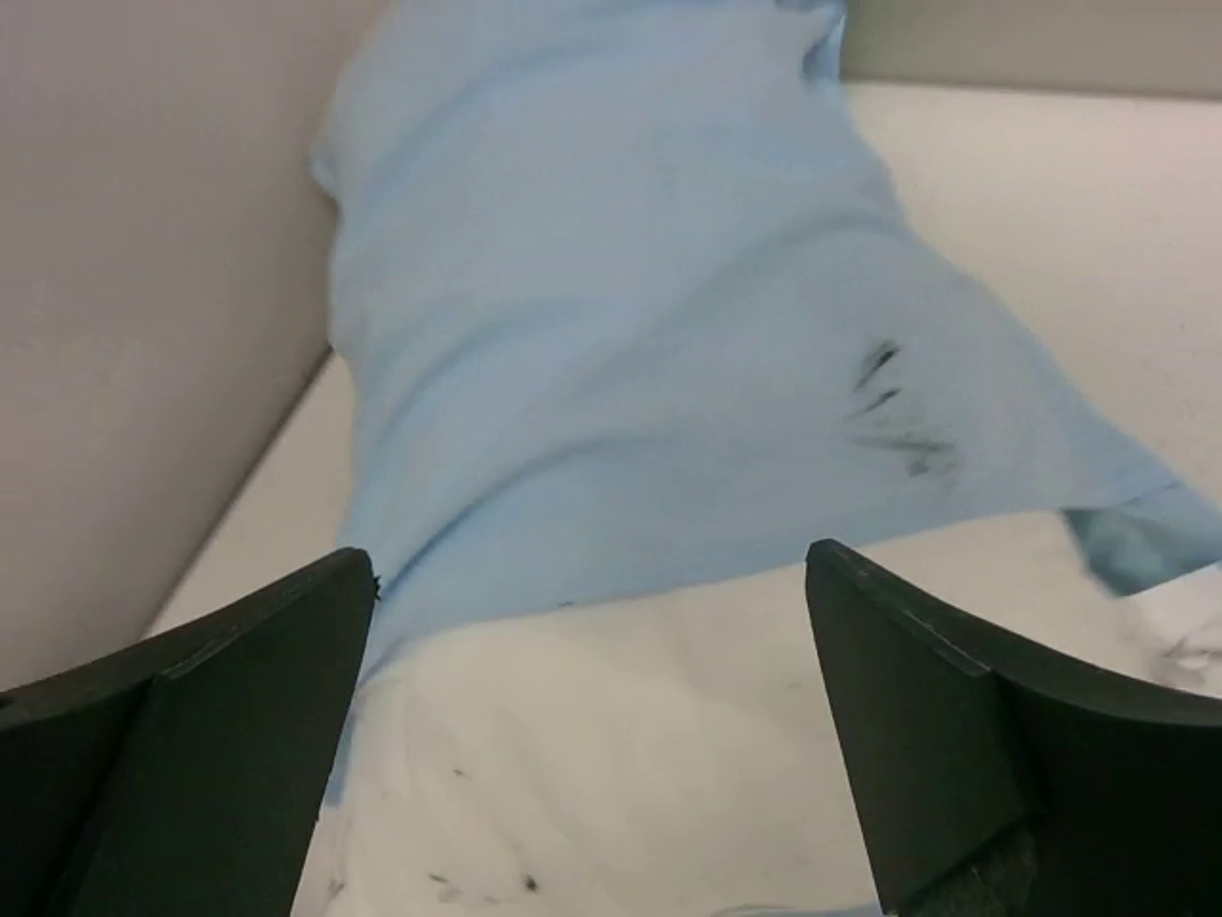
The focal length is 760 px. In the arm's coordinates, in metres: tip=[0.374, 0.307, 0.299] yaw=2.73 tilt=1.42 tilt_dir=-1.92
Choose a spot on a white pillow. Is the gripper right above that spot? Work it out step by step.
White pillow: pixel (650, 767)
Spot straight below the gripper: (755, 692)
Gap right in the picture: about -0.037 m
Gap up in the picture: about -0.020 m
Picture right, in the arm's axes = (cos(yaw), sin(yaw)) = (cos(2.73), sin(2.73)) = (-0.916, 0.400)
Picture up, in the arm's axes = (-sin(yaw), cos(yaw)) = (-0.400, -0.916)
Move = gap right * picture right + gap up * picture up = -0.037 * (-0.916, 0.400) + (-0.020) * (-0.400, -0.916) = (0.042, 0.004) m
Target = tip + move = (0.374, 0.307) + (0.042, 0.004) = (0.416, 0.311) m
Length of the move = sqrt(0.042^2 + 0.004^2) = 0.042 m
Lined up (within 0.02 m)? 0.042 >= 0.02, so no
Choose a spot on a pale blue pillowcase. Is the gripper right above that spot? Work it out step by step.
Pale blue pillowcase: pixel (631, 325)
Spot straight below the gripper: (755, 692)
Gap right in the picture: about -0.027 m
Gap up in the picture: about 0.139 m
Picture right, in the arm's axes = (cos(yaw), sin(yaw)) = (cos(2.73), sin(2.73)) = (-0.916, 0.400)
Picture up, in the arm's axes = (-sin(yaw), cos(yaw)) = (-0.400, -0.916)
Move = gap right * picture right + gap up * picture up = -0.027 * (-0.916, 0.400) + 0.139 * (-0.400, -0.916) = (-0.031, -0.138) m
Target = tip + move = (0.374, 0.307) + (-0.031, -0.138) = (0.343, 0.169) m
Length of the move = sqrt((-0.031)^2 + (-0.138)^2) = 0.141 m
Lined up (within 0.02 m)? 0.141 >= 0.02, so no
